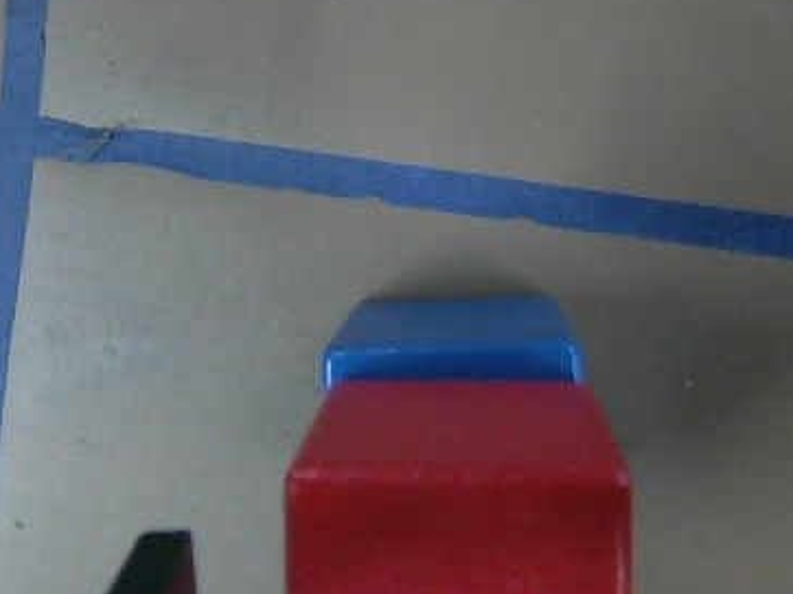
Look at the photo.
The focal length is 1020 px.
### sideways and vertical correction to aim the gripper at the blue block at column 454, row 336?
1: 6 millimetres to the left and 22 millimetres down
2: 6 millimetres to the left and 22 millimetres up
2

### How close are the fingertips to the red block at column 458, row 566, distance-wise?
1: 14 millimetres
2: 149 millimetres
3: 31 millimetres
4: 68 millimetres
1

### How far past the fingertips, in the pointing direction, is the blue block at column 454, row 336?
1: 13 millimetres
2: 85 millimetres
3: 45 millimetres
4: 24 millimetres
3

